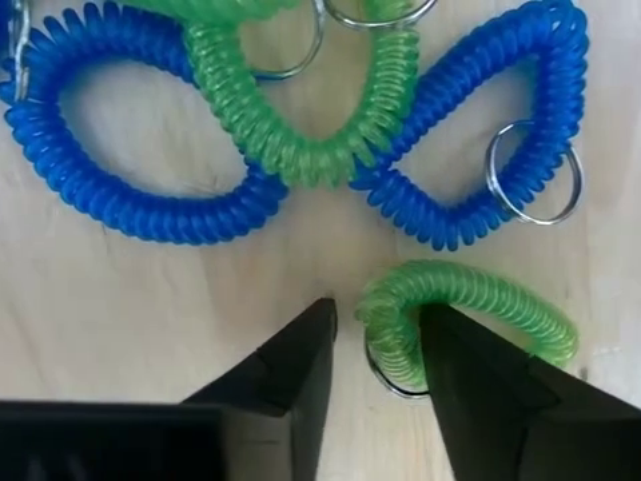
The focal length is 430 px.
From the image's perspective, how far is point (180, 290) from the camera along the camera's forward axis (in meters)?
0.102

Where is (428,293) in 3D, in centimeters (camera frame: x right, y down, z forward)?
(2.5, 1.2, 9.8)

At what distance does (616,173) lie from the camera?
9.9 cm

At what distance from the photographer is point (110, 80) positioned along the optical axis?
0.291ft

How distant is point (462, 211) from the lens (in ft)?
0.314

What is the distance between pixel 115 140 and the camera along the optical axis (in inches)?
3.61

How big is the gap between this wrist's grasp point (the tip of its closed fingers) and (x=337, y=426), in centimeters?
3.0

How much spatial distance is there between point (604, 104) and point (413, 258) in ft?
0.177

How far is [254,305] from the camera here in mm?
103

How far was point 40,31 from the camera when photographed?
0.083 m

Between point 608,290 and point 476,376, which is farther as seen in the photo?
point 608,290

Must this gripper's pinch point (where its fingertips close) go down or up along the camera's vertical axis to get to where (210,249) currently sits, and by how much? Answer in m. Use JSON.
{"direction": "up", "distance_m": 0.018}

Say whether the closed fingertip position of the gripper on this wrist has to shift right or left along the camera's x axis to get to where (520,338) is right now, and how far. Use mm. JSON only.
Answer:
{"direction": "right", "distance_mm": 38}

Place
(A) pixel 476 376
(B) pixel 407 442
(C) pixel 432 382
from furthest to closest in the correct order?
(B) pixel 407 442 > (C) pixel 432 382 > (A) pixel 476 376

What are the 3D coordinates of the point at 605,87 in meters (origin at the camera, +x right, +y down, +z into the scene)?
(0.062, -0.033, 0.094)

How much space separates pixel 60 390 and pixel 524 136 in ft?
0.413

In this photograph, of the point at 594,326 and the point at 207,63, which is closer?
the point at 207,63

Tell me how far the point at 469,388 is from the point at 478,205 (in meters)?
0.040

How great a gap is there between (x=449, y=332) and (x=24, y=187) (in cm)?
9.5

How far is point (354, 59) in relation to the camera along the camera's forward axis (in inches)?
3.43

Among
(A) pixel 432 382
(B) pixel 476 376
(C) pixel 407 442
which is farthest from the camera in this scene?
(C) pixel 407 442

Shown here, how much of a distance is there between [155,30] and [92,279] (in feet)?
0.186

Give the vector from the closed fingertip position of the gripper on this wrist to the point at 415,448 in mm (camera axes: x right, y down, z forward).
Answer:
(15, 37, 8)

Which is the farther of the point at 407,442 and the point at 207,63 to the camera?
the point at 407,442

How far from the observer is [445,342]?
3.39 inches

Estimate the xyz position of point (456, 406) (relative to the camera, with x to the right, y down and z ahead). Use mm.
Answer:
(26, 32, 81)

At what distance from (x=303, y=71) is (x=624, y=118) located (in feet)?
0.237
